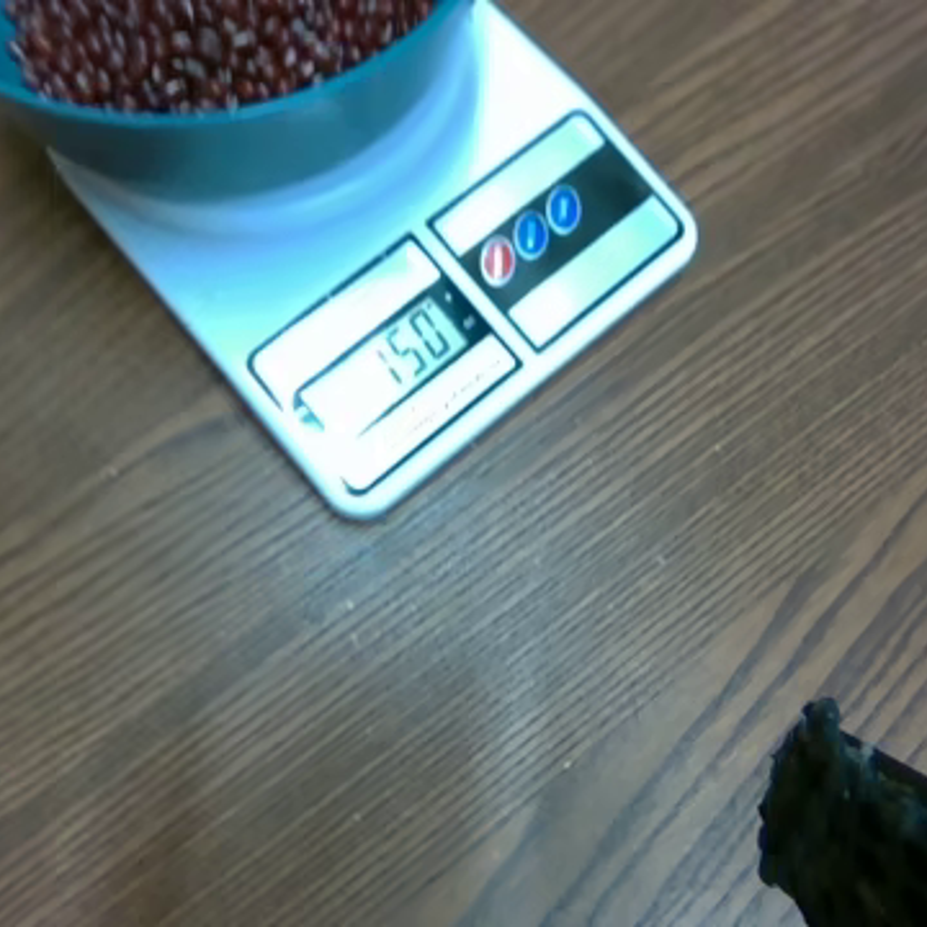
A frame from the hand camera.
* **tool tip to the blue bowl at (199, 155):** 160 mm
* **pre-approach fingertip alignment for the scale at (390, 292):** 1 mm right, 6 mm up
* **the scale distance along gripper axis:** 189 mm
